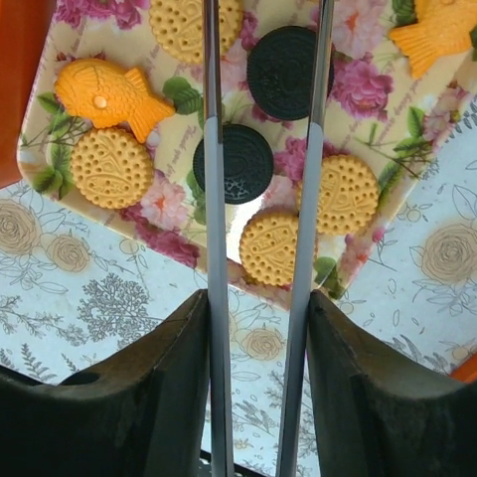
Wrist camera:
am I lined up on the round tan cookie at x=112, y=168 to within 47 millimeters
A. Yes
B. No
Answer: B
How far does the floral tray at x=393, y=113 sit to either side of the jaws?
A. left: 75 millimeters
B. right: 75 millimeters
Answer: B
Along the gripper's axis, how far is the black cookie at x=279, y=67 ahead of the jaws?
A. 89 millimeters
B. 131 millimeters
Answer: B
